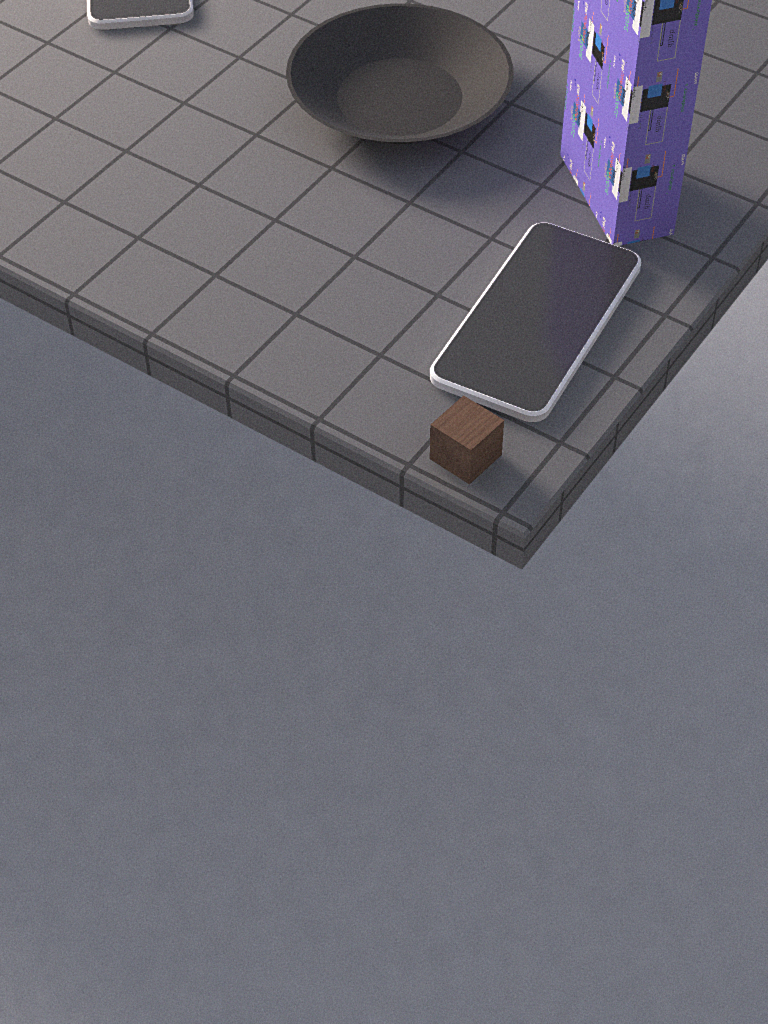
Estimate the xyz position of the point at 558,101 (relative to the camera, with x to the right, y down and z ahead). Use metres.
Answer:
(0.113, -0.267, 1.104)

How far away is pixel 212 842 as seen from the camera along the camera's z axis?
4.942 feet

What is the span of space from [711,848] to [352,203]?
2.410ft

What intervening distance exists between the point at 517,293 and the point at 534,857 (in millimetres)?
674

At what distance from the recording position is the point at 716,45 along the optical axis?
44.93 inches

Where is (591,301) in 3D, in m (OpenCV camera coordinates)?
(0.119, -0.121, 0.974)

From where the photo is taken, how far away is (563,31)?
115.2 cm

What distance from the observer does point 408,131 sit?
1079mm

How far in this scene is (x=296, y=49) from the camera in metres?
1.101

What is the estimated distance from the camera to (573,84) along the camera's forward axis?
1016 millimetres

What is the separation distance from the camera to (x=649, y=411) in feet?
6.005

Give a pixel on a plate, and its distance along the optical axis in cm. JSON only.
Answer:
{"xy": [399, 72], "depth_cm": 111.8}

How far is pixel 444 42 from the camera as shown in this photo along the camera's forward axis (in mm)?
1125

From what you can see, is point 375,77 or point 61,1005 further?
point 61,1005

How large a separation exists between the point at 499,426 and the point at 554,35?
0.384m

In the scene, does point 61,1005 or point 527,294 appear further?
point 61,1005

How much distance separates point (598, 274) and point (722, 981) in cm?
70.3

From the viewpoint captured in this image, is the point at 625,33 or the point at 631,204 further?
the point at 631,204
